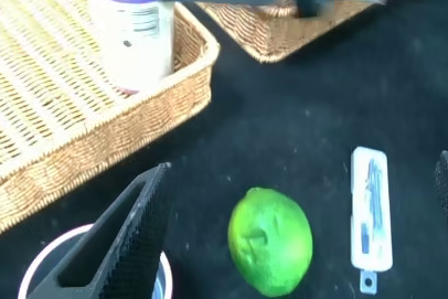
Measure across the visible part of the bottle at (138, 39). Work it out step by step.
Real size ≈ 6.0 cm
Edges: (97, 39), (172, 39)
Size in the image = 172 − 97 = 75 px
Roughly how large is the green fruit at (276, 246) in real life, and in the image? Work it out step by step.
Real size ≈ 7.1 cm
Edges: (233, 211), (305, 270)
Size in the image = √((305 − 233)² + (270 − 211)²) = 93 px
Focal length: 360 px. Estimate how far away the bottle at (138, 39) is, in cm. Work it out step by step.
Distance from the camera = focal length × real size ÷ size in the image = 360 × 6.0 ÷ 75 = 28.8 cm
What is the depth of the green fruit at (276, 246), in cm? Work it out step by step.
Distance from the camera = focal length × real size ÷ size in the image = 360 × 7.1 ÷ 93 = 27.5 cm
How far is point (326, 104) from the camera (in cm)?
40.8
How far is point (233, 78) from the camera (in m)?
0.39
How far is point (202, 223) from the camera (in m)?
0.31
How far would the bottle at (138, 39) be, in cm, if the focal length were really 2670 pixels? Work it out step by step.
Distance from the camera = focal length × real size ÷ size in the image = 2670 × 6.0 ÷ 75 = 213.6 cm
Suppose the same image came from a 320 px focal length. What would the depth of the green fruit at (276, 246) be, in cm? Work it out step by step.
Distance from the camera = focal length × real size ÷ size in the image = 320 × 7.1 ÷ 93 = 24.4 cm
